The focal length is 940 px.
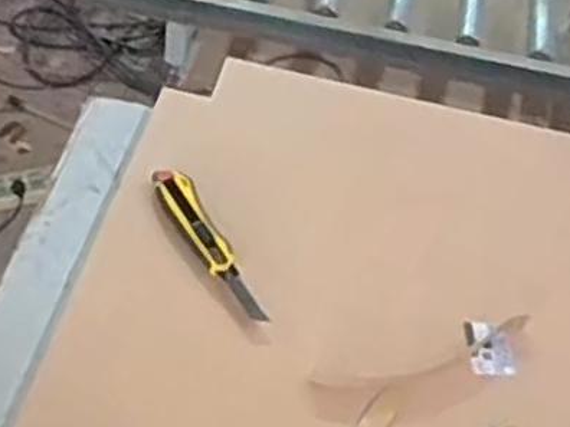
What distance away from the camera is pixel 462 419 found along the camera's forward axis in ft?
2.85

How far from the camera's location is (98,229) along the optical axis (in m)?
0.95

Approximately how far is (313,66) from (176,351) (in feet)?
4.95

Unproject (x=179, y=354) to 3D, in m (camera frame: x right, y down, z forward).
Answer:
(-0.100, 0.133, 0.870)

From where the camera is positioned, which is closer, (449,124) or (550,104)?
(449,124)

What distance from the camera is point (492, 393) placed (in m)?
0.88

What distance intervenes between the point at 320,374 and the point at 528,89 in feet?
4.83

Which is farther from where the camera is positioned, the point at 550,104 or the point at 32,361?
the point at 550,104

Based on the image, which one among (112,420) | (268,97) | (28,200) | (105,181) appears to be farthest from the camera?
(28,200)

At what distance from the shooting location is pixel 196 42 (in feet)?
7.41

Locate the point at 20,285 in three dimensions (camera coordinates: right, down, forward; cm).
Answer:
(-26.5, 7.2, 91.7)

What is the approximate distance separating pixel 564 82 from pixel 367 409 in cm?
145.8

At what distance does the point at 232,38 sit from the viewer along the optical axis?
2.19 meters

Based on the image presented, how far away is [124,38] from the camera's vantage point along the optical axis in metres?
2.40

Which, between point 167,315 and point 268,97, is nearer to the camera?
point 167,315

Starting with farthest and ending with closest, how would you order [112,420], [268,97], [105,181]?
[268,97] → [105,181] → [112,420]

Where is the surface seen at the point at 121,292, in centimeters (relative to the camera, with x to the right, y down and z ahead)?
(-15.9, 7.7, 89.7)

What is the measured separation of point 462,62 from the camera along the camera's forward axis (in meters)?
2.18

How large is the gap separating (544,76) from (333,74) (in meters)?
0.48

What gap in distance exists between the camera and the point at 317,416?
2.753ft

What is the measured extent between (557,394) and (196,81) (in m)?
1.55

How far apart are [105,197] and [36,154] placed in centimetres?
119.5

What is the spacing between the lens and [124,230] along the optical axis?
0.95 meters
